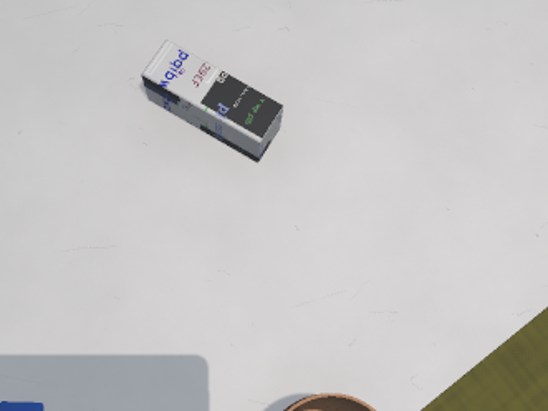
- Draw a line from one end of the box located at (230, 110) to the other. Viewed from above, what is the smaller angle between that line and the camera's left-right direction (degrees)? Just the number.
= 31
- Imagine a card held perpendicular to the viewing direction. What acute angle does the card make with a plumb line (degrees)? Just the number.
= 74
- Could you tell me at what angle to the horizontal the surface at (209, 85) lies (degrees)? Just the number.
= 0
